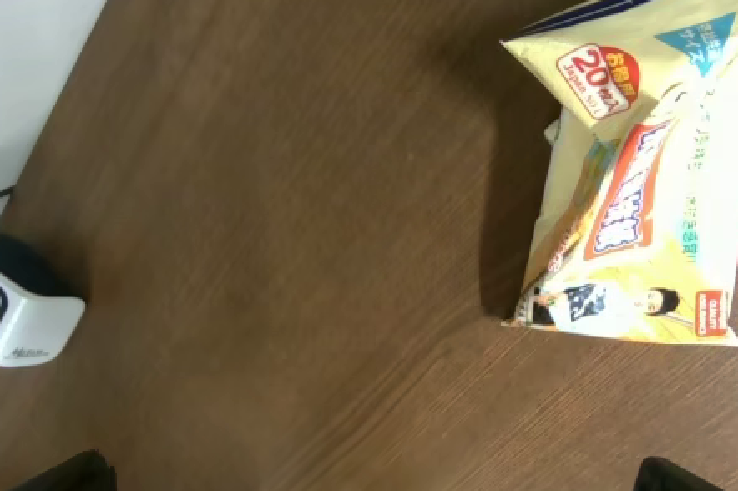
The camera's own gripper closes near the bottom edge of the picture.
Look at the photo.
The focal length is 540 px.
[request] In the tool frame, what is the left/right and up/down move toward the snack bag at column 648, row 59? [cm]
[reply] right by 12.3 centimetres and up by 6.3 centimetres
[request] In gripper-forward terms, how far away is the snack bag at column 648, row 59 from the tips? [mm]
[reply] 189 millimetres
